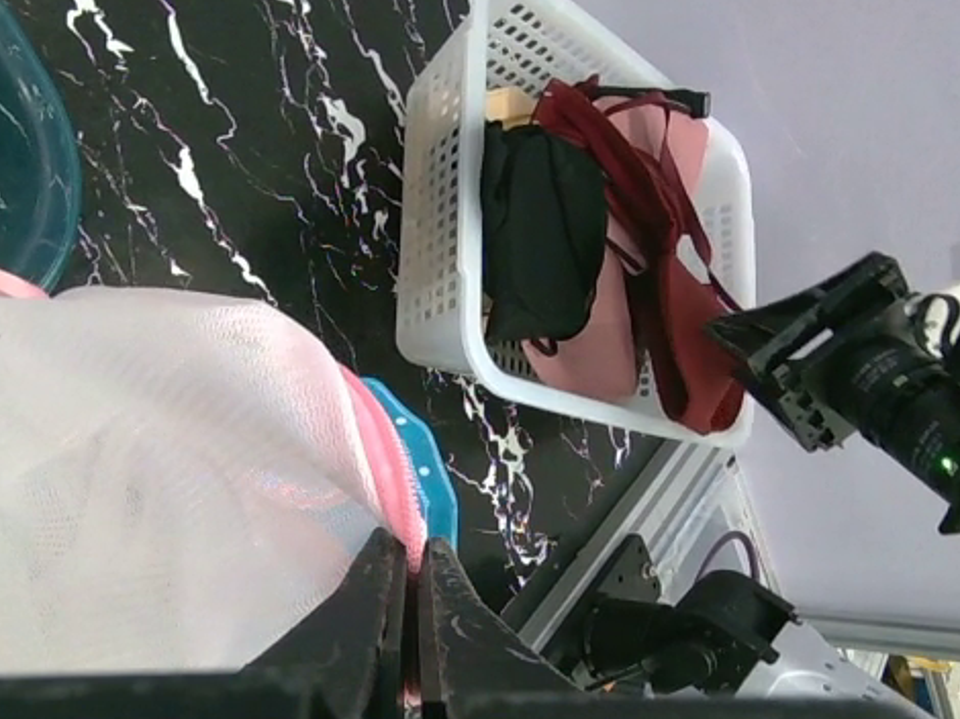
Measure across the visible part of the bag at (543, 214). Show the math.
True size: about 13.3 cm
Edges: (543, 129), (543, 346)
Size in pixels = 346 - 129 = 217 px
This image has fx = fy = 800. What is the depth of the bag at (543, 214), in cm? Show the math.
Distance from the camera = focal length * true size / size in pixels = 800 * 13.3 / 217 = 49.0 cm
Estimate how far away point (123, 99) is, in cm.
40.6
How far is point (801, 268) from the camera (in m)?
0.705
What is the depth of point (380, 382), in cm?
51.7
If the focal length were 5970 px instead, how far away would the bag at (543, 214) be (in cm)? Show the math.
Distance from the camera = focal length * true size / size in pixels = 5970 * 13.3 / 217 = 365.9 cm
